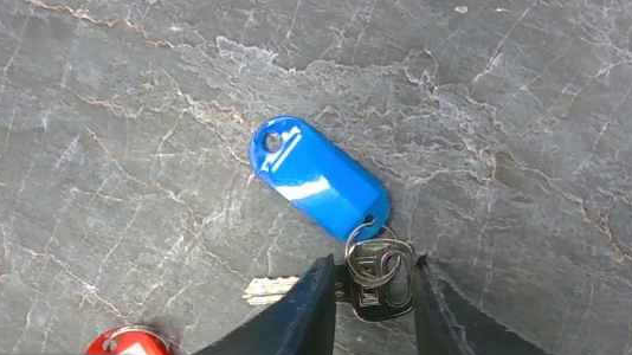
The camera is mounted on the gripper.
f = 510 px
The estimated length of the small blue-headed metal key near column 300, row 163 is 1.9 inches.
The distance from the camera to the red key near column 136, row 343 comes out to 6.0 inches.
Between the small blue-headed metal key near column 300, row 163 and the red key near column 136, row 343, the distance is 2.9 inches.
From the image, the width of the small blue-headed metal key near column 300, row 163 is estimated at 0.8 inches.
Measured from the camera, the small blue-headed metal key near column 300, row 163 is 6.0 inches away.
